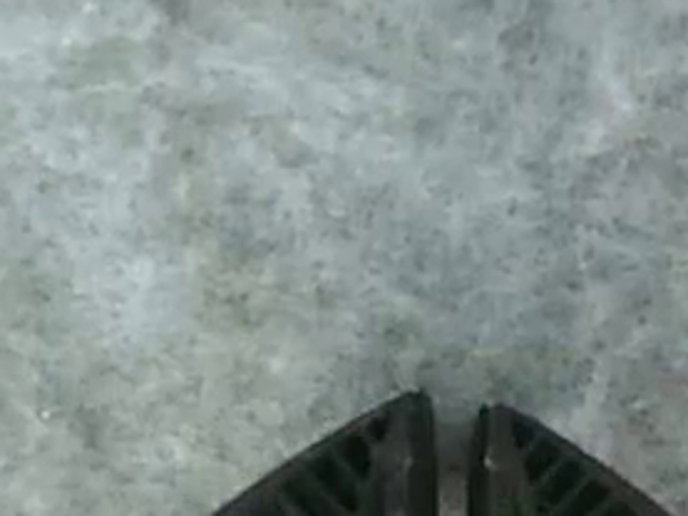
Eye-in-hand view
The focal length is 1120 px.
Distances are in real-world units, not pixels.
distance from the point at (x=60, y=492) to the point at (x=428, y=204) is roughly 5.0 centimetres
The estimated distance from the point at (x=33, y=78) to the point at (x=510, y=499) is 6.3 centimetres.
From the viewpoint of this photo, the point at (x=33, y=78) is 11.8 centimetres away.
By my estimate, the point at (x=60, y=492) is 12.6 centimetres from the camera.
